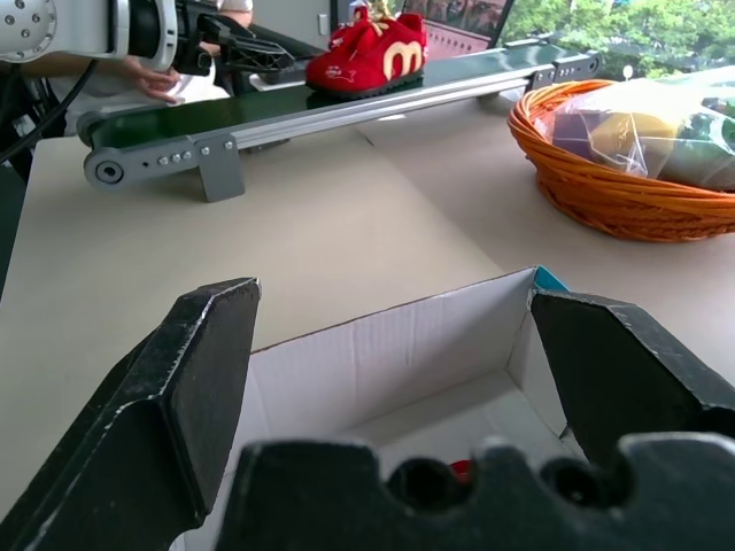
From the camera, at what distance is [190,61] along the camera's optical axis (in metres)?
0.426

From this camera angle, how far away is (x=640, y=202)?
0.351m

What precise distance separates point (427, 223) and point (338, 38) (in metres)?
0.214

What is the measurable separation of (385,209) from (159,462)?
0.396 metres

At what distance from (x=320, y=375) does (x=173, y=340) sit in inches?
6.30

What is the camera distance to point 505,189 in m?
0.487

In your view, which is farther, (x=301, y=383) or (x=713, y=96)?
(x=713, y=96)

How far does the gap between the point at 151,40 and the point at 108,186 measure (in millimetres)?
128

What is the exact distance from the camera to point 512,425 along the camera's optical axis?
25.6 centimetres

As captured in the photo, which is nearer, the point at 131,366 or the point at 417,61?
the point at 131,366

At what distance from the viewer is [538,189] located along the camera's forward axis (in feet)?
1.592

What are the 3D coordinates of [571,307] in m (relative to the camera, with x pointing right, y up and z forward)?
(0.041, -0.006, 0.087)

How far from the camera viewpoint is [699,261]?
0.385 metres

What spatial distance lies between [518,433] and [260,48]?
0.440m

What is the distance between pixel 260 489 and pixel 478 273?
1.113 feet

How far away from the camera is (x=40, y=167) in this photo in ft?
1.703

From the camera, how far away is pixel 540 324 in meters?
0.102

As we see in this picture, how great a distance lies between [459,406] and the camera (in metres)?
0.264

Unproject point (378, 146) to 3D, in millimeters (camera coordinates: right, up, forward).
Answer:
(21, 158, 557)

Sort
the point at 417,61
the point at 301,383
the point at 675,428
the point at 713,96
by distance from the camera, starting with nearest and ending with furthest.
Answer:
1. the point at 675,428
2. the point at 301,383
3. the point at 713,96
4. the point at 417,61

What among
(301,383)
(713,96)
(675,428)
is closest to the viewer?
(675,428)

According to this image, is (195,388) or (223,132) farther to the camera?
(223,132)

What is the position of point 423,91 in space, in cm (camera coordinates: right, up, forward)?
(6.7, 20.0, 49.1)
